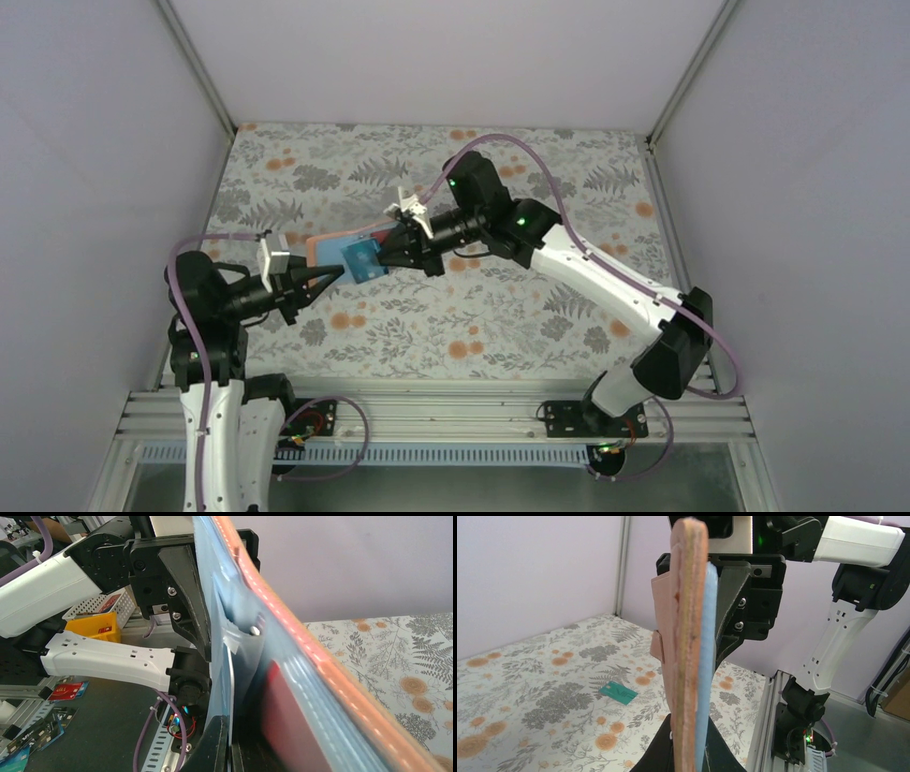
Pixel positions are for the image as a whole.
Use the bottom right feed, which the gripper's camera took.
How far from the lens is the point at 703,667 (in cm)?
6.1

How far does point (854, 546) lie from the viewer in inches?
12.12

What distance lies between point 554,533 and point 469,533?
0.205 metres

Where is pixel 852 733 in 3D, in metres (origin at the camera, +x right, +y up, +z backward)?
(0.462, -0.247, -0.628)

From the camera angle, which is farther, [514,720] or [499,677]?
[499,677]

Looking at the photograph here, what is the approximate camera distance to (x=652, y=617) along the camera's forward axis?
99.8 centimetres

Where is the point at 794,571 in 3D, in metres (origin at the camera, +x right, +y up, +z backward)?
(0.348, 0.225, -0.727)

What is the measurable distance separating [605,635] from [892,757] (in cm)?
90.4

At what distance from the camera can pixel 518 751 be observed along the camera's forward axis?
15.63 inches

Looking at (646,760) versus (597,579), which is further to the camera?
(597,579)

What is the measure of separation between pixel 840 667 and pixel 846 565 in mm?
480

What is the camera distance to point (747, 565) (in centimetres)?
16.3

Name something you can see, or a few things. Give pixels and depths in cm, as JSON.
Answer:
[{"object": "teal card", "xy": [618, 693], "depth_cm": 58.1}]

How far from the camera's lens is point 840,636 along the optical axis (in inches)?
17.12

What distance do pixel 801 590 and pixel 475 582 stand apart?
35.02 inches

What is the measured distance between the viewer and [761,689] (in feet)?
2.385

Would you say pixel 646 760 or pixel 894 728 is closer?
pixel 646 760

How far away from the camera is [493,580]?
1.871ft
